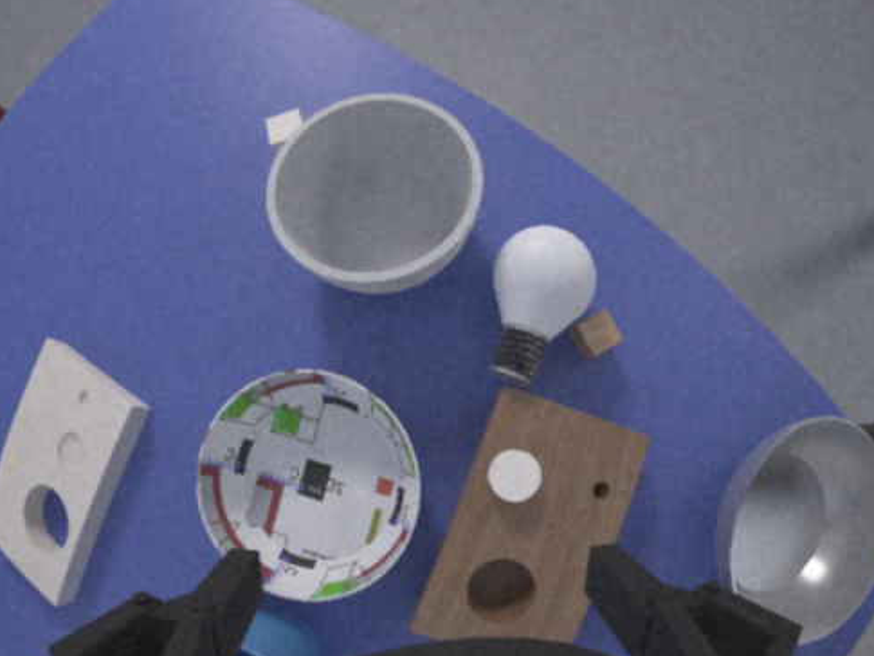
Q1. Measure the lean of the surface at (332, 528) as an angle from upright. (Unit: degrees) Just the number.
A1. 90

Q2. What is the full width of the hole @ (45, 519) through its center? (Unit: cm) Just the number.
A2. 5.1

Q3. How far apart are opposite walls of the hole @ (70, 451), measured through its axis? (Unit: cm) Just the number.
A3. 2.7

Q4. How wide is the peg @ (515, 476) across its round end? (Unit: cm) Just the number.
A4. 2.5

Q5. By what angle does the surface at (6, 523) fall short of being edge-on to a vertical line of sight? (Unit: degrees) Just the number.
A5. 90

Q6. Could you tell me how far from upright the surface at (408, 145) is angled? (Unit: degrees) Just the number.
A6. 16

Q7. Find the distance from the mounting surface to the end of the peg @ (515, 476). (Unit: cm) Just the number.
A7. 1.2

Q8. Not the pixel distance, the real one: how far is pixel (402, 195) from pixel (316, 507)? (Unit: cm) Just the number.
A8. 20.0

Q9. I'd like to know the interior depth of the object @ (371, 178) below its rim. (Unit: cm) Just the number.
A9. 5.9

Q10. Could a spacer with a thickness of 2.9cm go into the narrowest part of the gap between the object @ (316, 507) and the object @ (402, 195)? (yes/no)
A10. yes

